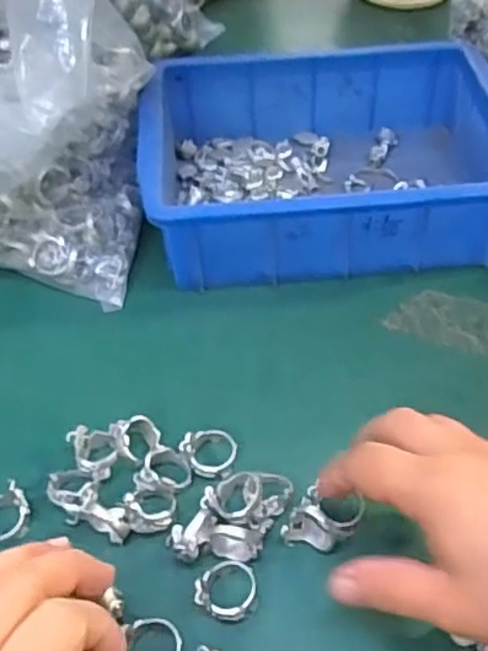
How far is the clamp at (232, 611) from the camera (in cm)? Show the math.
Endpoints: (194, 591), (257, 591)
Actual span ~ 2.8 cm
Apparent span = 257 - 194 = 63 px
Focal length ~ 710 px
Depth = focal length * actual span / apparent span = 710 * 2.8 / 63 = 31.6 cm
